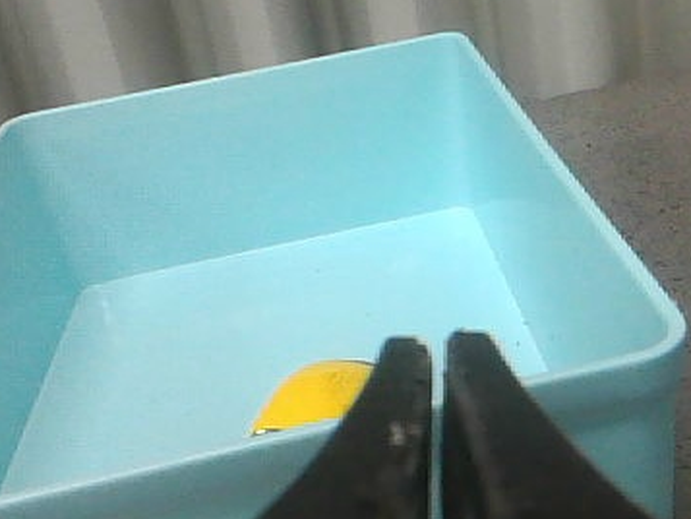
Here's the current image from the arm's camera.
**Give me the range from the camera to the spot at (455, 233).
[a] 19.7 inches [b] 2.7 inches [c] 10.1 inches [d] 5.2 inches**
[a] 19.7 inches

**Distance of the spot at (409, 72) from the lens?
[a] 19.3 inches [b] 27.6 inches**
[a] 19.3 inches

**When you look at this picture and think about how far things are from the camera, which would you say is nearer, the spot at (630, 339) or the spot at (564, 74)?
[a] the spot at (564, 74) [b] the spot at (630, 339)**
[b] the spot at (630, 339)

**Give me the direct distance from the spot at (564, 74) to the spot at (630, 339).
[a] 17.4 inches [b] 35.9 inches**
[a] 17.4 inches

